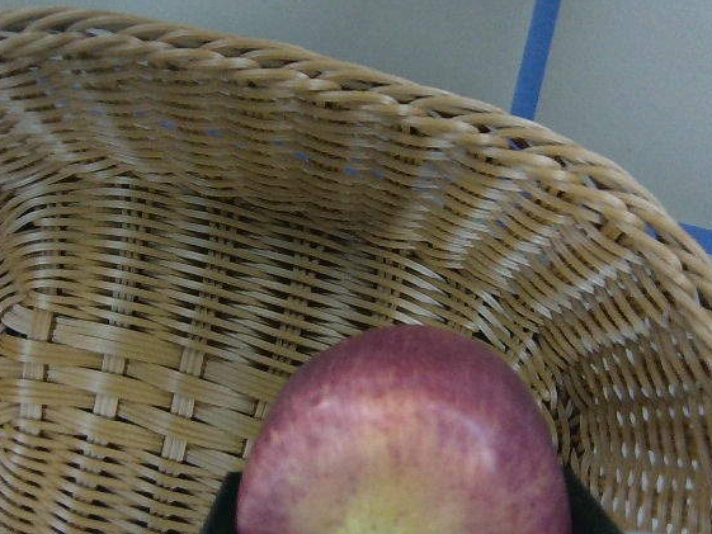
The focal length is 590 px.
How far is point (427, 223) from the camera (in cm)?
21.4
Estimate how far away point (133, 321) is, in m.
0.230
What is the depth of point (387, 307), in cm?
22.9
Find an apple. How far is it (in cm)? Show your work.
Location: (405, 468)
Opposite edges: (250, 455), (556, 455)
Size in the image = 556 − 250 = 306 px
Physical size ≈ 7.0 cm
Depth = focal length × physical size ÷ size in the image = 590 × 7.0 ÷ 306 = 13.5 cm
